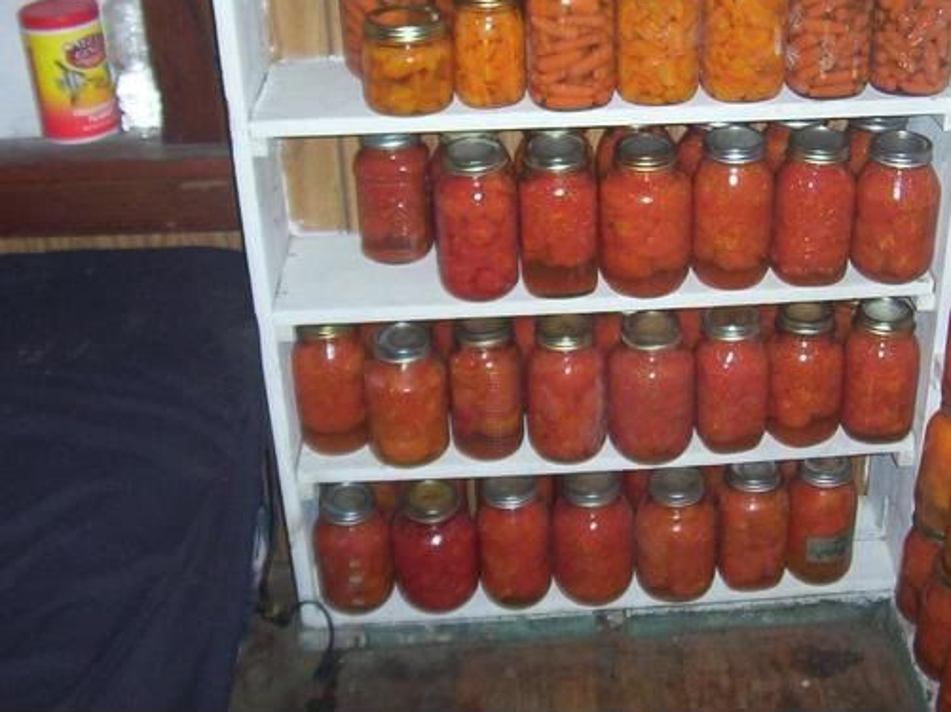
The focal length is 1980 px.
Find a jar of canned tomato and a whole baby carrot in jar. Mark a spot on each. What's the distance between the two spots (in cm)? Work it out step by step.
Jar of canned tomato: at (733, 209), depth ≈ 211.1 cm
Whole baby carrot in jar: at (657, 19), depth ≈ 200.2 cm
Difference across the image ≈ 20.8 cm
Depth difference = 211.1 - 200.2 = 10.9 cm
Distance = √(difference across the image² + depth difference²) = √(20.8² + 10.9²) = 23.5 cm
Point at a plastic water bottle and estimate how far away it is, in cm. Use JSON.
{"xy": [131, 57], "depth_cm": 234.5}
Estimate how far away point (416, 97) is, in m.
2.010
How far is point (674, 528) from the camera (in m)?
2.306
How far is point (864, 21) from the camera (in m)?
2.045
